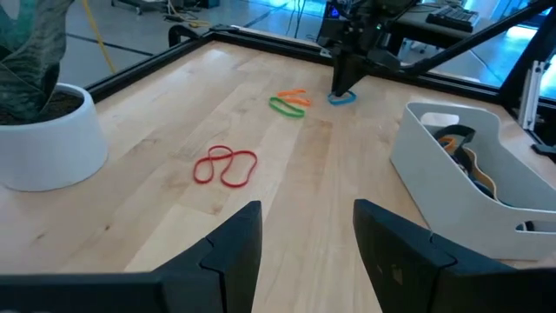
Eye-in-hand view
Q: Range to the point at (400, 49)? In inches, please. No need to be exact. Number only.
A: 43
Q: Is the point at (261, 61) in front of the point at (272, 103), as seen from the camera? Reply YES or NO.
A: NO
Q: How far into the scene is the point at (334, 170), counting from the camera? In inches, please. No need to be exact. Number only.
A: 14
Q: What distance separates the point at (216, 75) from the point at (426, 219)? In inches, please. No need to be exact. Number only.
A: 17
Q: dist the point at (261, 61) to the point at (400, 49)? In inches, please. No need to be exact. Number only.
A: 29
